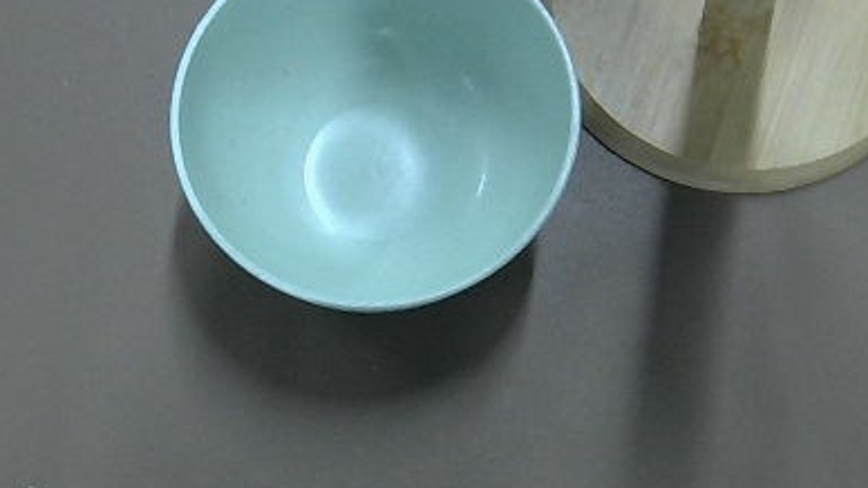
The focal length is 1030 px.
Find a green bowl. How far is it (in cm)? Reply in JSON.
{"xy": [376, 95], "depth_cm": 38.6}
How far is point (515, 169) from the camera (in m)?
0.356
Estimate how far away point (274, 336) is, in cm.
38.4
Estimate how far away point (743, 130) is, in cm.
37.2
